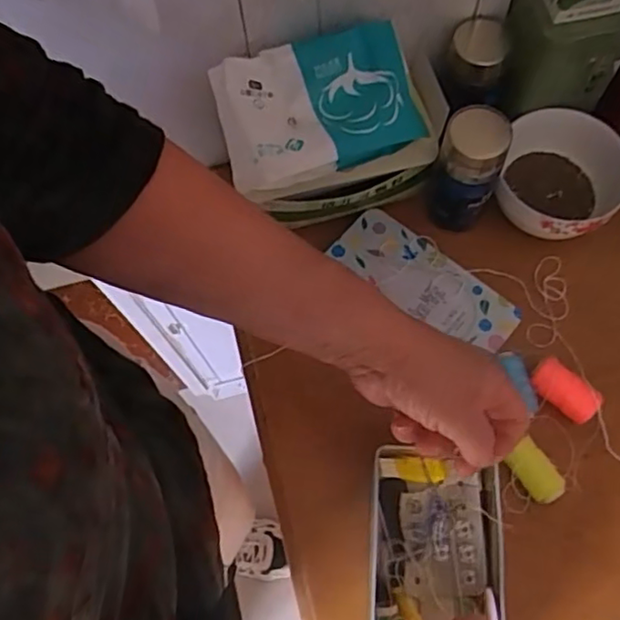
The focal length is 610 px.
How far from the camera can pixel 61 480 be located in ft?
0.504

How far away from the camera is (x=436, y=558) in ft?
1.412

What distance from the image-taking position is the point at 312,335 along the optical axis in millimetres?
333

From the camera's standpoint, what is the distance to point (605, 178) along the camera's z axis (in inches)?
21.00

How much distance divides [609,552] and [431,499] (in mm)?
136

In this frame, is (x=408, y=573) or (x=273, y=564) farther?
(x=273, y=564)

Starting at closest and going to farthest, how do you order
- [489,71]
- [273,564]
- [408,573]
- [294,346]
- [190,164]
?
[190,164] < [294,346] < [408,573] < [489,71] < [273,564]

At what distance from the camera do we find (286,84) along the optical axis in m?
0.448

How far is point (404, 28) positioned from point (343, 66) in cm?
7.6

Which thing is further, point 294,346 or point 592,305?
point 592,305

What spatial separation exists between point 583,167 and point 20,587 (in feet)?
1.769

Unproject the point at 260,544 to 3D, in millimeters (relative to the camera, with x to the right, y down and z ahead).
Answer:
(-84, 400, 1031)

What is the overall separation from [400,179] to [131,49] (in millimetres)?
218

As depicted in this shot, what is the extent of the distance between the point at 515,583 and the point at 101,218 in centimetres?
36.9

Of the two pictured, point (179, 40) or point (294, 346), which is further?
point (179, 40)

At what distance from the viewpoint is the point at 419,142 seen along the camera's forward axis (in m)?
0.473

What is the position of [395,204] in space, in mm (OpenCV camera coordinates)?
(76, -93, 546)

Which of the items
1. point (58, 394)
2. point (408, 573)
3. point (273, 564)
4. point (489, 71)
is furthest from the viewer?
point (273, 564)

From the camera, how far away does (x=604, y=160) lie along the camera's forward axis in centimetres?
52.6

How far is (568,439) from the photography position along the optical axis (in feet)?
1.538

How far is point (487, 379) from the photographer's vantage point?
335 mm

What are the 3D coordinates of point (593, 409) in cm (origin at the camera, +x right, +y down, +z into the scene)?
(21.5, 7.6, 45.1)

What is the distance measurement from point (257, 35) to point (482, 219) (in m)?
0.234
